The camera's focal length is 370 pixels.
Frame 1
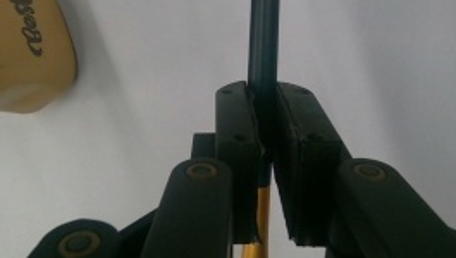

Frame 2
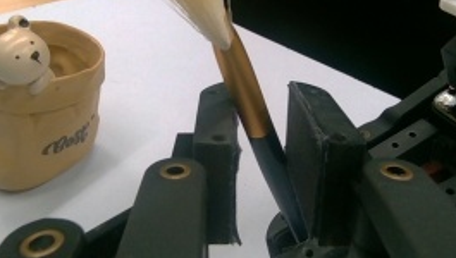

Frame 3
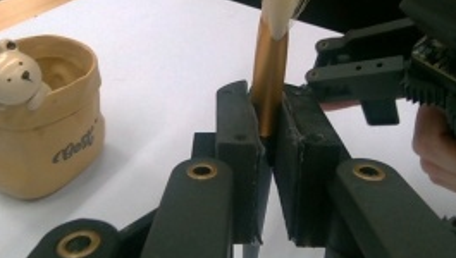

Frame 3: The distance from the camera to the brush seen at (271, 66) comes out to 0.094 m.
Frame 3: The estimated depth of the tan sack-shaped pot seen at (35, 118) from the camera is 0.204 m.
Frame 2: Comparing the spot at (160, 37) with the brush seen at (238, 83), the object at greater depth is the spot at (160, 37).
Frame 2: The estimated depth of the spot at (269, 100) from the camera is 0.394 m.
